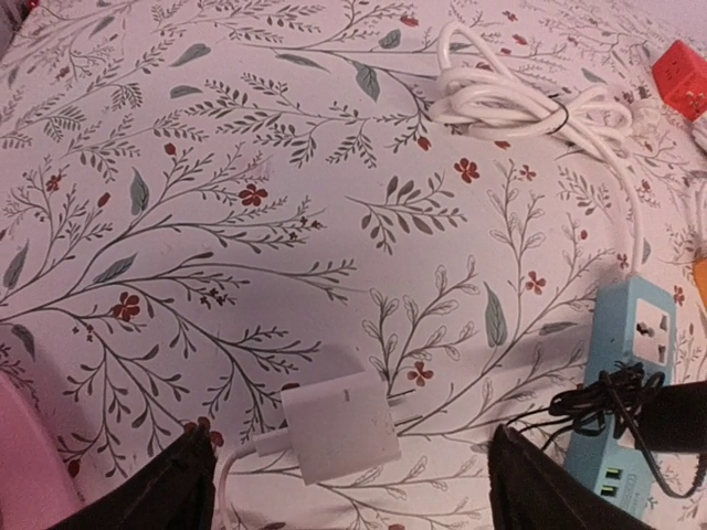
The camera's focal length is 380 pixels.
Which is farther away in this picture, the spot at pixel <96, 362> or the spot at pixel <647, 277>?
spot at pixel <647, 277>
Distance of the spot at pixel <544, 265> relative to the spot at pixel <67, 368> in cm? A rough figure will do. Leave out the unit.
27
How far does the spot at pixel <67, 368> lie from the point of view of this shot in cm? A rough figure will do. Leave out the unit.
16
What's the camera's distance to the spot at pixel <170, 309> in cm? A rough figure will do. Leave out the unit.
17
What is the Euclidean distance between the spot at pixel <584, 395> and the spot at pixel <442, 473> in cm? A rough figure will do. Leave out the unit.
8
